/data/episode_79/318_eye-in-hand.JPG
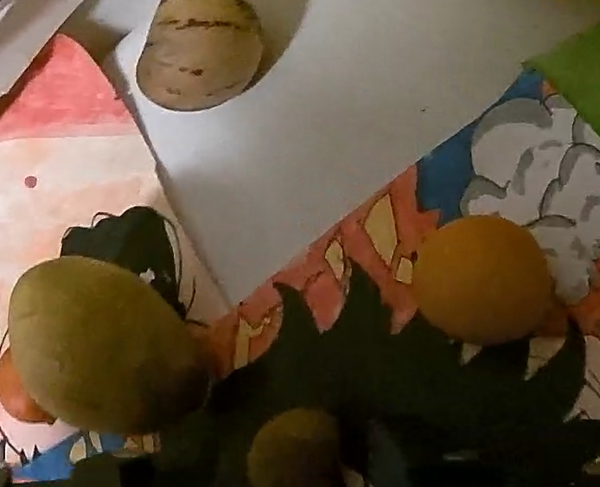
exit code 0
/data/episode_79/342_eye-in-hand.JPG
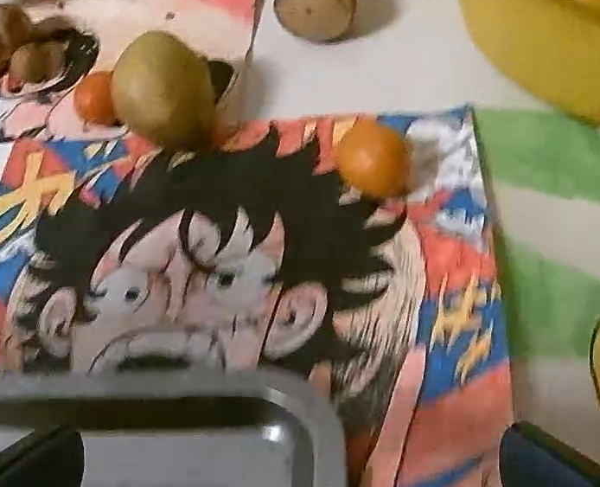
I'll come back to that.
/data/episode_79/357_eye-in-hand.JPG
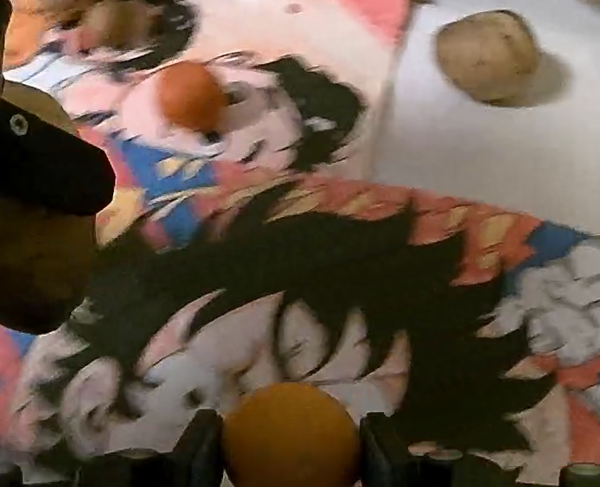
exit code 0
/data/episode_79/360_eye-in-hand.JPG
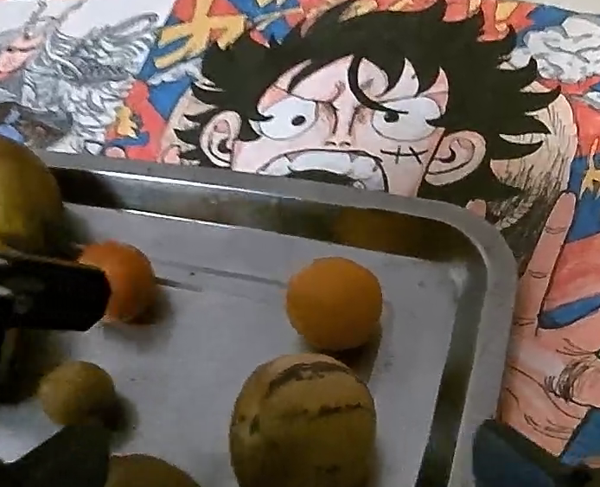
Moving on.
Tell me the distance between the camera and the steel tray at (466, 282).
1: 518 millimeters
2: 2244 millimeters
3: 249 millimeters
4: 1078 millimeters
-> 3: 249 millimeters
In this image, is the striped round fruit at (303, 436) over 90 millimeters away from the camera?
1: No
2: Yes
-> 2: Yes
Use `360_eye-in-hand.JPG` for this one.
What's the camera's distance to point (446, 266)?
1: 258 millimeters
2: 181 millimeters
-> 1: 258 millimeters
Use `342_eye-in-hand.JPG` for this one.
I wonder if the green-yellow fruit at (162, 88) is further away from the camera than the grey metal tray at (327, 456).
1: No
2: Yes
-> 2: Yes
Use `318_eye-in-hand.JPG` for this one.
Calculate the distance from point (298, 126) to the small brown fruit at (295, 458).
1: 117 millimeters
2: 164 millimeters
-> 1: 117 millimeters
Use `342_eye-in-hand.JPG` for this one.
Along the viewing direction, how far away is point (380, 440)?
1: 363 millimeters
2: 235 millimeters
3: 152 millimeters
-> 2: 235 millimeters
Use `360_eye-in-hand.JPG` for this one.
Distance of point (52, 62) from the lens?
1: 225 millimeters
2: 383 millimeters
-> 2: 383 millimeters
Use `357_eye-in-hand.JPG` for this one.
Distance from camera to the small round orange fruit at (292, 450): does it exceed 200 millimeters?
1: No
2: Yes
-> 1: No
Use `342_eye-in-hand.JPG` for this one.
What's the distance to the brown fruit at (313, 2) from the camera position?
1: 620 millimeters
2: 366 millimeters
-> 2: 366 millimeters
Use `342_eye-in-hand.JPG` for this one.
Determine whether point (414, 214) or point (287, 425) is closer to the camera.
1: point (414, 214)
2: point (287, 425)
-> 2: point (287, 425)
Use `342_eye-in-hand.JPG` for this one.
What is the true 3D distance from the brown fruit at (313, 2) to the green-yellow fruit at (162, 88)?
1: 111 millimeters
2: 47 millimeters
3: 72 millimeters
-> 1: 111 millimeters
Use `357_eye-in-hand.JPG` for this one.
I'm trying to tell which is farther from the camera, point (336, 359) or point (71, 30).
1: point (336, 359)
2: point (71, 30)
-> 2: point (71, 30)
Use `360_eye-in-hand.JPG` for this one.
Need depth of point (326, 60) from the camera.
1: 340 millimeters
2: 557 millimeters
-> 1: 340 millimeters
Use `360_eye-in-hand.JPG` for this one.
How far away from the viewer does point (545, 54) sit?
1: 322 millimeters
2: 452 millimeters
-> 1: 322 millimeters
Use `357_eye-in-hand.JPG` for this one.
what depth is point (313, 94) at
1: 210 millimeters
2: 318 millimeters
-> 2: 318 millimeters
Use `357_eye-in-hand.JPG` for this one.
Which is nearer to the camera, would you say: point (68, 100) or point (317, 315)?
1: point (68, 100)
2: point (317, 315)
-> 2: point (317, 315)
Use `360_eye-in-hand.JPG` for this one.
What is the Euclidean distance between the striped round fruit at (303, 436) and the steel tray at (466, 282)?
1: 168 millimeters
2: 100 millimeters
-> 2: 100 millimeters
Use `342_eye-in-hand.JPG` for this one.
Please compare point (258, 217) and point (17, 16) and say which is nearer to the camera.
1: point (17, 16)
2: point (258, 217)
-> 2: point (258, 217)
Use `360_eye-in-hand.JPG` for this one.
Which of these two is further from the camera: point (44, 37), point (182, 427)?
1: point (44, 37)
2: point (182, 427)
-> 1: point (44, 37)
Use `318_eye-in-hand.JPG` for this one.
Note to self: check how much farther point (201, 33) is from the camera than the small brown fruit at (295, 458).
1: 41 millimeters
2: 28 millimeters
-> 1: 41 millimeters
